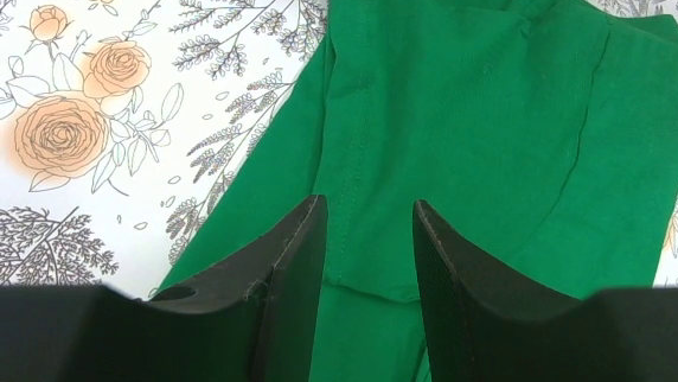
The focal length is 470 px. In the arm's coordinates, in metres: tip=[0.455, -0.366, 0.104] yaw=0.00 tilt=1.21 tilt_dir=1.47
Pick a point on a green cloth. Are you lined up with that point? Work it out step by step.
Green cloth: pixel (498, 100)
Going straight down, the gripper lands at: (326, 238)
Gap right in the picture: about 0.093 m
Gap up in the picture: about 0.079 m
Picture right, in the arm's axes = (cos(yaw), sin(yaw)) = (cos(0.00), sin(0.00)) = (1.000, 0.000)
Picture up, in the arm's axes = (-sin(yaw), cos(yaw)) = (0.000, 1.000)
Move = gap right * picture right + gap up * picture up = 0.093 * (1.000, 0.000) + 0.079 * (0.000, 1.000) = (0.093, 0.079) m
Target = tip + move = (0.455, -0.366) + (0.093, 0.079) = (0.548, -0.287) m
Distance to move = sqrt(0.093^2 + 0.079^2) = 0.122 m
Lined up (within 0.02 m)? 0.122 >= 0.02, so no
